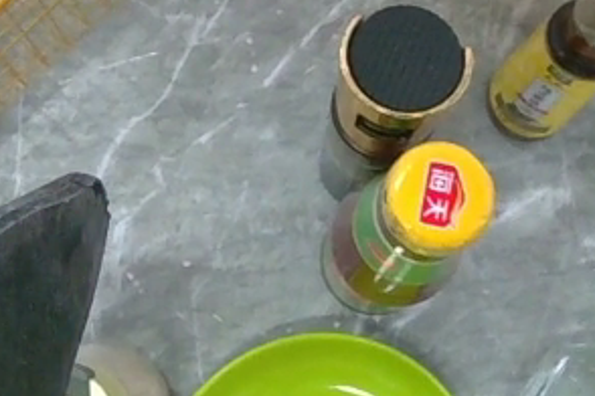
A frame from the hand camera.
Taking the small bottle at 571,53 as reference, the cap at 442,196 appears on the left side in the photo.
The vertical direction in the picture that takes the small bottle to the cap at 442,196 is down.
